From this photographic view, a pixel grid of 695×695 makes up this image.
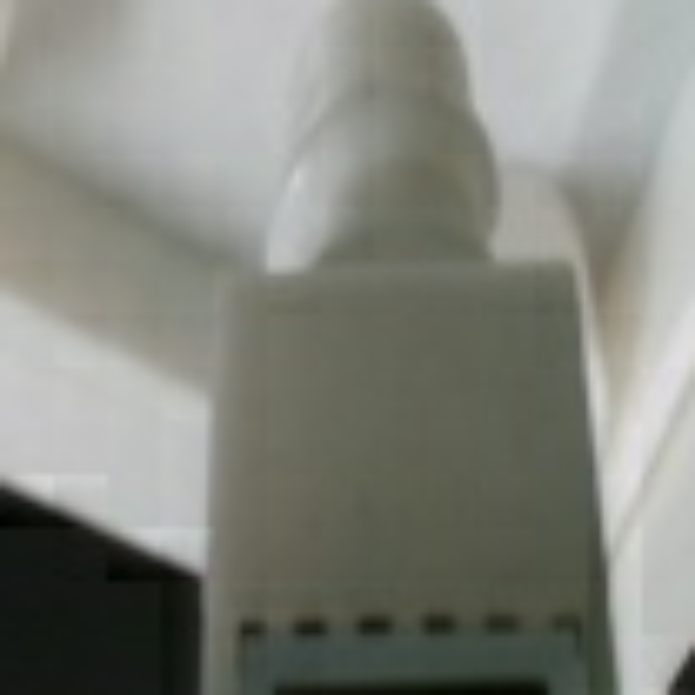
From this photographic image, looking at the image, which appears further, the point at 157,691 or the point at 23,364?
the point at 157,691

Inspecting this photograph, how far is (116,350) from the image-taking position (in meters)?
0.191

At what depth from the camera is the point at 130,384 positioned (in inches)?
7.51

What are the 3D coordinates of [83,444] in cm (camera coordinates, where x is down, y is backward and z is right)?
(1.0, -19.3, -4.9)

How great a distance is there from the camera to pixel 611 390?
0.201 metres

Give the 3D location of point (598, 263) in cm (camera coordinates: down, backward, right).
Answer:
(-0.9, -21.2, 5.0)

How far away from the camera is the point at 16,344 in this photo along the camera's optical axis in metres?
0.188

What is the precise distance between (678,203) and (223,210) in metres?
0.085

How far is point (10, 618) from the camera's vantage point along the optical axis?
0.245m

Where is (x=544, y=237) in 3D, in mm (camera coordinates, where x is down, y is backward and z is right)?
(-12, -202, 37)

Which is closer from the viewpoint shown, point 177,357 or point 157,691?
point 177,357

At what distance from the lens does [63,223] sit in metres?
0.200

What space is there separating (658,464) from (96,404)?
4.07 inches

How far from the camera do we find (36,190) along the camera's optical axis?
20.0 centimetres

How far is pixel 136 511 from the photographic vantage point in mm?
198

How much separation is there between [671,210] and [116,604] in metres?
0.132

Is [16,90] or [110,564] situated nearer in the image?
[16,90]

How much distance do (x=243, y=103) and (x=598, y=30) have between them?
0.216 feet

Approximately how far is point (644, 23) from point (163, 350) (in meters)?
0.094

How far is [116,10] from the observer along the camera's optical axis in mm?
193

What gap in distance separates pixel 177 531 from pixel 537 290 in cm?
13.4
